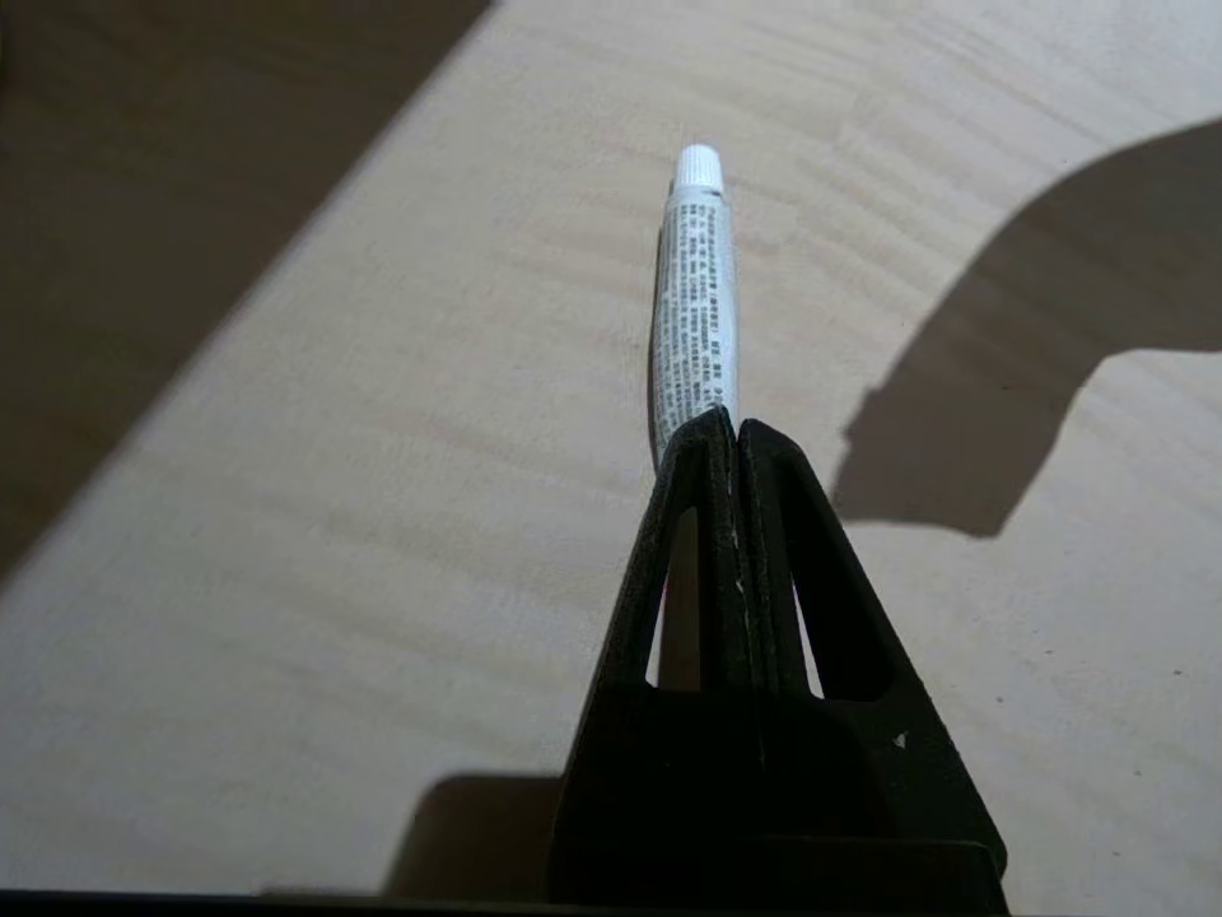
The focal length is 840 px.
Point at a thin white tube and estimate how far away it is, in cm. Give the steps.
Position in the image: (690, 383)
Opposite edges: (654, 305), (736, 304)
Span in the image = sqrt((736 - 654)**2 + (305 - 304)**2) = 82 px
Real span ~ 1.4 cm
Depth = focal length * real span / span in the image = 840 * 1.4 / 82 = 14.3 cm
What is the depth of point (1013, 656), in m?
0.135
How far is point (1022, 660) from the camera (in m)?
0.135
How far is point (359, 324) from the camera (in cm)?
14.5
